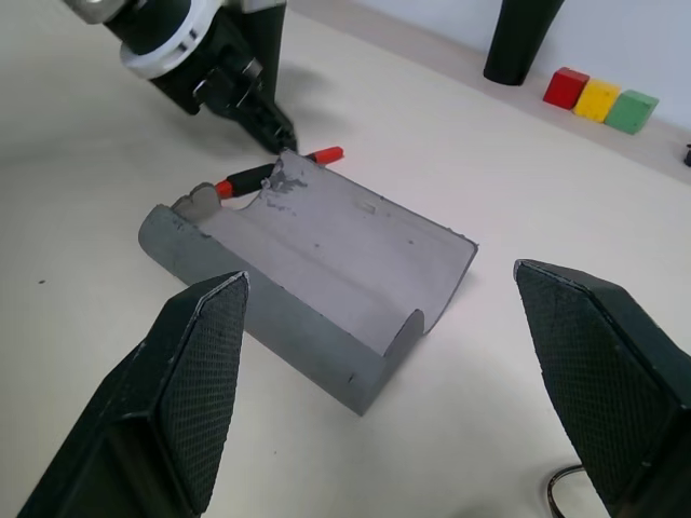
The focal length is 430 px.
**Question:** Between the spot at pixel x=666, y=465 and the spot at pixel x=554, y=280, what's closest to the camera?
**Answer:** The spot at pixel x=666, y=465, it seems.

**Question:** How big is the depth gap between the spot at pixel x=450, y=297 and the spot at pixel x=478, y=446? Answer in cm.
**Answer:** It's 6.1 cm farther away.

**Question:** the depth at the spot at pixel x=653, y=367? Answer in cm.
**Answer:** The depth is 6.0 cm.

